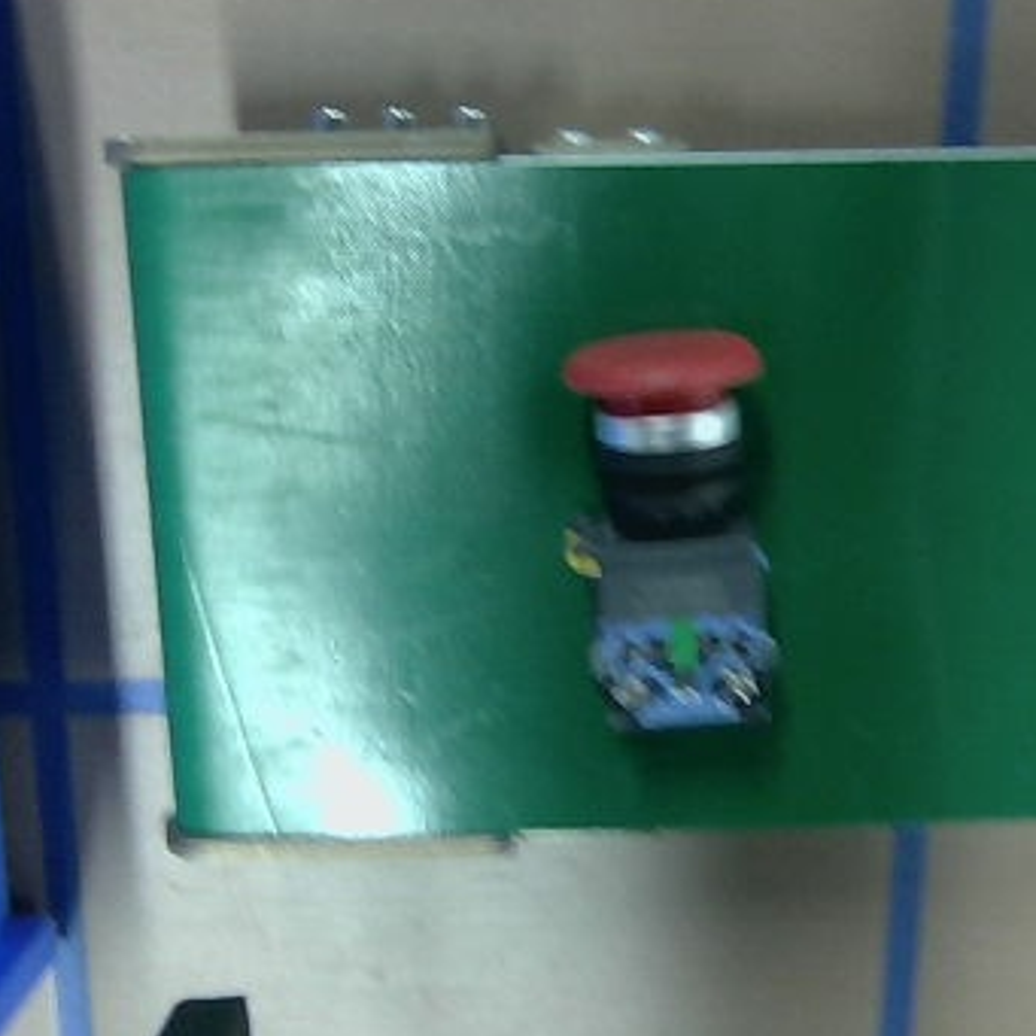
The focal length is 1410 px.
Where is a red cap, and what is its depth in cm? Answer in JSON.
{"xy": [648, 375], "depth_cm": 28.4}
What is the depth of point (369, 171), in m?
0.28
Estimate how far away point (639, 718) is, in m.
0.31
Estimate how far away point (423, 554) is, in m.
0.30
